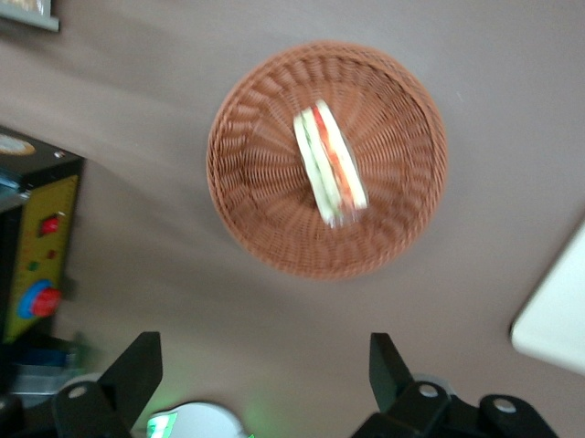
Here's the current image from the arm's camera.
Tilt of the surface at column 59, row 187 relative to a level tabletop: 88°
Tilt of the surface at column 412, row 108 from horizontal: 59°
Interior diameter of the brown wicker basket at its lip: 27.6 centimeters
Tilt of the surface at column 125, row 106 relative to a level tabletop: 0°
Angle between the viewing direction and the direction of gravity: 19°
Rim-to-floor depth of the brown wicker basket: 4.5 centimeters
